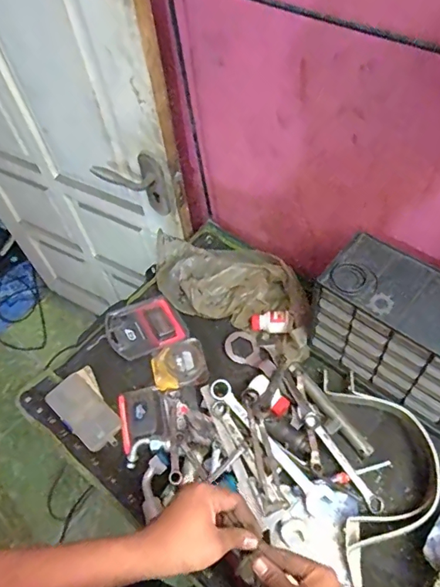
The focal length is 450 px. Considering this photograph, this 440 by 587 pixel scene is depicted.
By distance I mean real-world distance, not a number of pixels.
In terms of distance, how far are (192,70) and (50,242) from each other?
2.826 feet

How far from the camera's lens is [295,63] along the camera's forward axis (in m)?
0.59

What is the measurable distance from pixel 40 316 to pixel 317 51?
5.037ft

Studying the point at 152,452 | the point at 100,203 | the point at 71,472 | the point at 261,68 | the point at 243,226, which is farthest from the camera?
the point at 71,472

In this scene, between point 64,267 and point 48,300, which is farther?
point 48,300

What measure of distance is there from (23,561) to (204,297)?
0.51m

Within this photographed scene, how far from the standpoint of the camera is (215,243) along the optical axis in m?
0.95

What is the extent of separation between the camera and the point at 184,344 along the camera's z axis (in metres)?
0.82

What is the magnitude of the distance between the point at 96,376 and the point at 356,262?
0.48m

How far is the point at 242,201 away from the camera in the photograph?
2.825ft

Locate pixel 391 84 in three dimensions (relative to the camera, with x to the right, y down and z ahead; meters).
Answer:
(0.199, -0.242, 0.522)

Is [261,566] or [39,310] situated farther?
[39,310]

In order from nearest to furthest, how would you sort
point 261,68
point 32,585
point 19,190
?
1. point 32,585
2. point 261,68
3. point 19,190

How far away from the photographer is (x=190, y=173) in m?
0.87

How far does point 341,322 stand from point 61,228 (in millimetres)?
919

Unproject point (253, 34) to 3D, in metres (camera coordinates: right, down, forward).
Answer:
(0.045, -0.347, 0.602)

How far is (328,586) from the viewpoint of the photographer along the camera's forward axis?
441 mm

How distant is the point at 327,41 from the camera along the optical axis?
529 mm

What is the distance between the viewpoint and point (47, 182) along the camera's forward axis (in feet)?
3.71

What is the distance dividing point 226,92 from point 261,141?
9.1 cm

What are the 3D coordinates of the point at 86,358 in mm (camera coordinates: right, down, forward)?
(-241, 118, 810)

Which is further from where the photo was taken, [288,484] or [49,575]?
[288,484]

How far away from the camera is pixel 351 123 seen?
59.7cm
